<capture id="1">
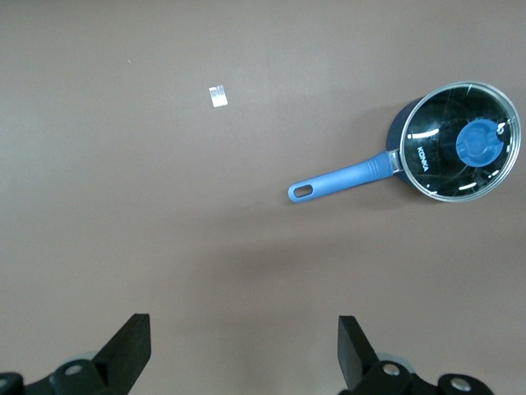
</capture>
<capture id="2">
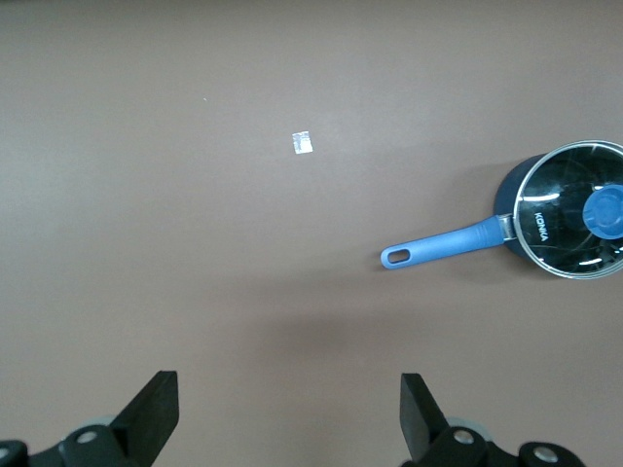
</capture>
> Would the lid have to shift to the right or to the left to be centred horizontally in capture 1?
left
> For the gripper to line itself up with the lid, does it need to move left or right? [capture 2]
right
